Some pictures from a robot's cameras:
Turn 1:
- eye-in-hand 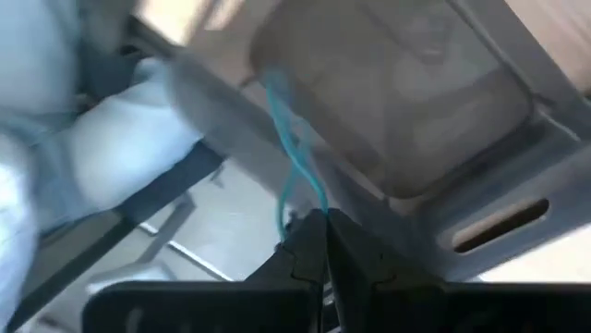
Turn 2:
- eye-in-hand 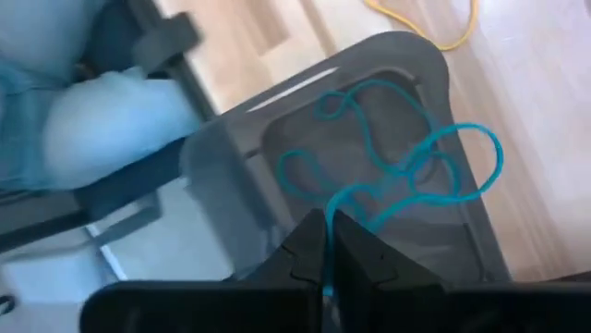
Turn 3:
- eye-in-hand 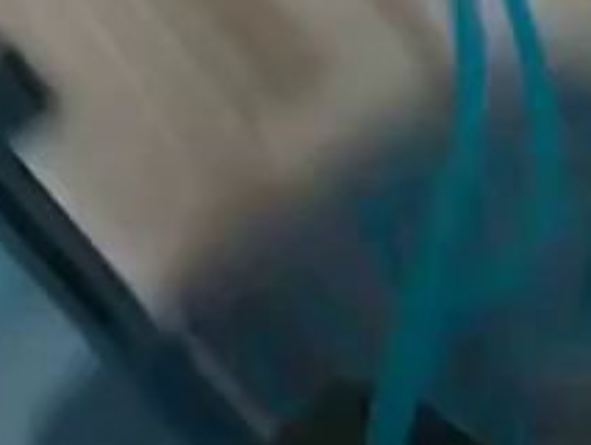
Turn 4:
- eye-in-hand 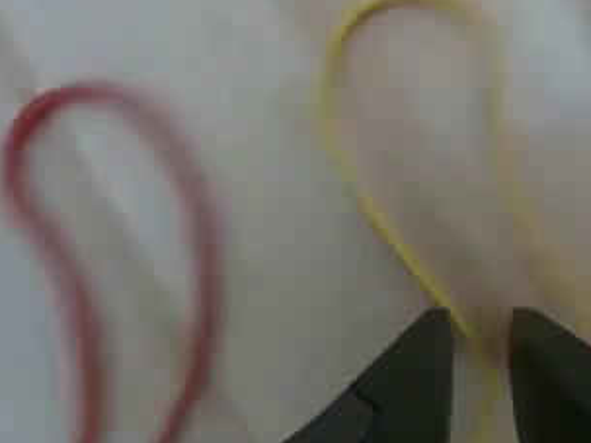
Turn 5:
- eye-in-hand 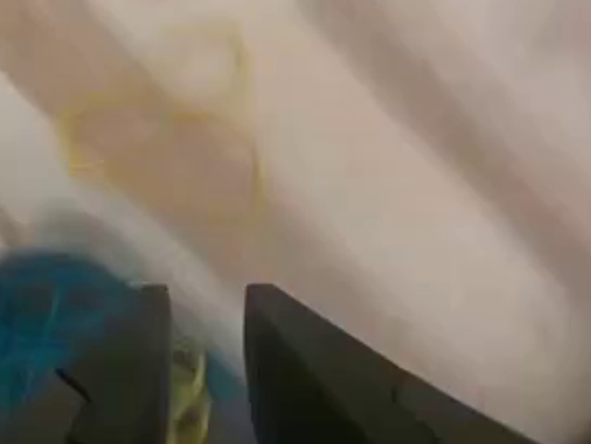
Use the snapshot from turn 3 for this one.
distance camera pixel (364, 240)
238 mm
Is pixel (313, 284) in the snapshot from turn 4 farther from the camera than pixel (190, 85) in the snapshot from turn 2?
No
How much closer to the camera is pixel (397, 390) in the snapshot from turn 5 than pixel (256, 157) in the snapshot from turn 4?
41 mm
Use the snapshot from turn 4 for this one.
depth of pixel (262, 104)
117 mm
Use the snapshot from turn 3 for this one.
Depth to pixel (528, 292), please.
239 mm
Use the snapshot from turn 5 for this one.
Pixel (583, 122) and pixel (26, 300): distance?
218 mm
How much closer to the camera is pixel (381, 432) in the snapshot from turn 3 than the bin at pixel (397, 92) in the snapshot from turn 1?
120 mm
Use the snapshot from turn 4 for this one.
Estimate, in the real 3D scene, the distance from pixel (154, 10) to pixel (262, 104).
25 mm
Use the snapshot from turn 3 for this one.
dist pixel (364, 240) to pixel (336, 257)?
9 mm
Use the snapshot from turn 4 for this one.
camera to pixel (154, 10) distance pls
120 mm
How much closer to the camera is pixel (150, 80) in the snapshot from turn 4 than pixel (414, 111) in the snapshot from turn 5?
154 mm
